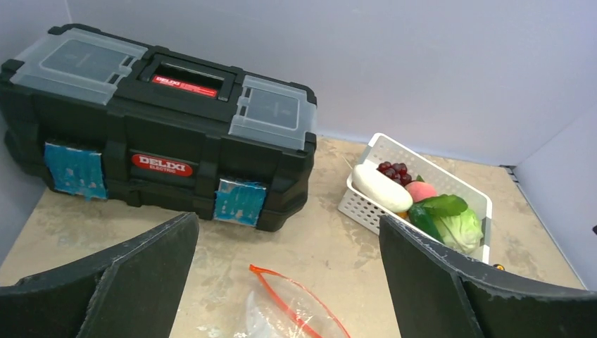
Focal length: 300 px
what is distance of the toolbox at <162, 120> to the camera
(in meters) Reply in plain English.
It's roughly 0.377 m from the lens.

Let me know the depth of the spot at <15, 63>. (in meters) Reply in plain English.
It's 0.362 m away.

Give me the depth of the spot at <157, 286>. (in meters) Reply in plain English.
Around 0.106 m.

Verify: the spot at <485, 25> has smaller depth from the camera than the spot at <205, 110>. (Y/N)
N

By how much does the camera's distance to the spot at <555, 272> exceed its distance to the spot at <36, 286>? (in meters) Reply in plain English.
Depth difference is 0.636 m.

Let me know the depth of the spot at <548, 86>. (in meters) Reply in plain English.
It's 0.726 m away.

